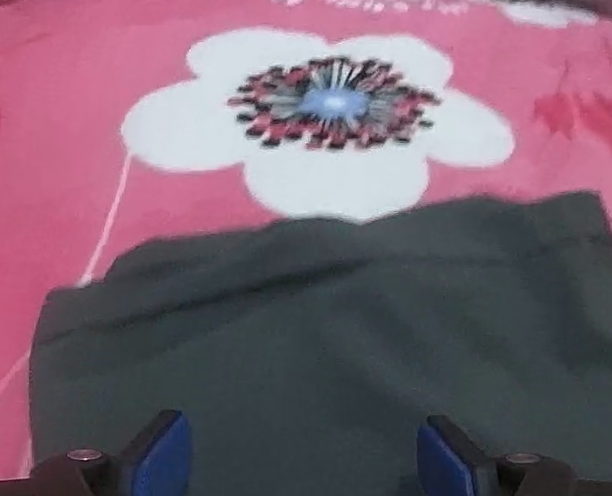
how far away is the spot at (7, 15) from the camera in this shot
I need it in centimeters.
Approximately 45.7cm.
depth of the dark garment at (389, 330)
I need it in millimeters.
Somewhere near 193mm.
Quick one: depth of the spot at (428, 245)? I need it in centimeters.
That's 22.8cm.
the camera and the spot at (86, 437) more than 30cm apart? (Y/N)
N.
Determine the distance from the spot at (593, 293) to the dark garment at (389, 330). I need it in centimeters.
Roughly 8.9cm.
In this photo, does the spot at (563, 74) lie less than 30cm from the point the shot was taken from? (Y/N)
N.
